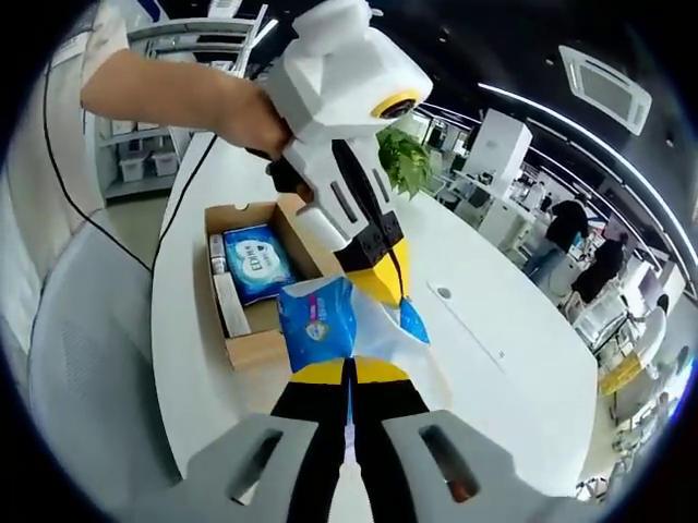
How far off is point 543,233 from whoever took this picture? Answer: 204 cm
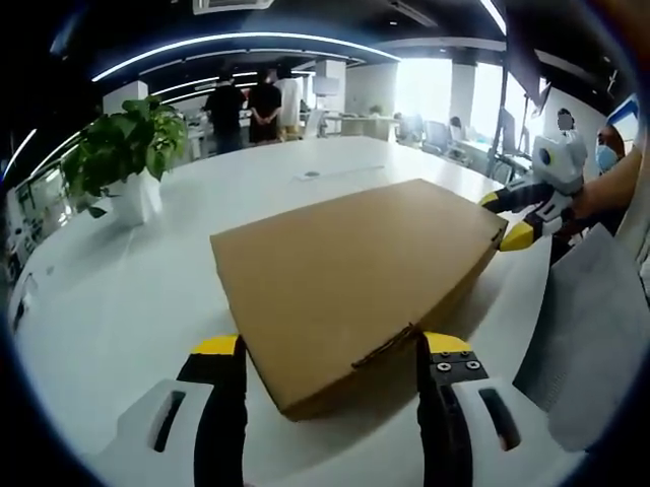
How far off is point 206,149 from whoever took this picture? Answer: 237 cm
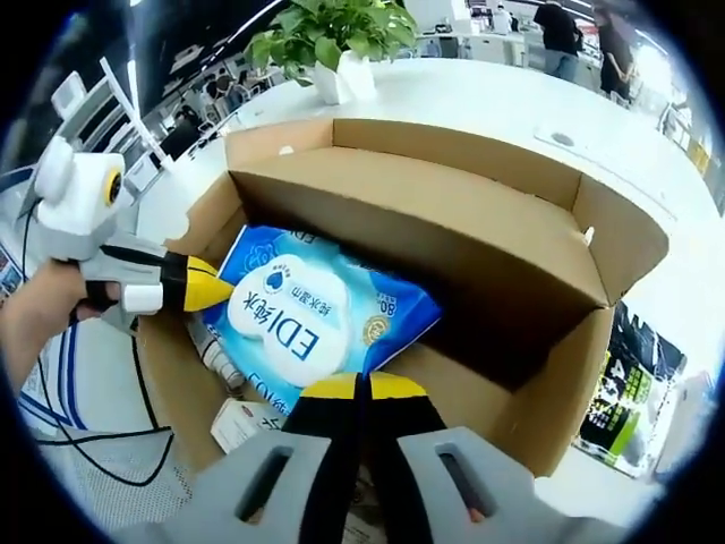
How far off is point 306,330 from whoever took this picture? Answer: 14 cm
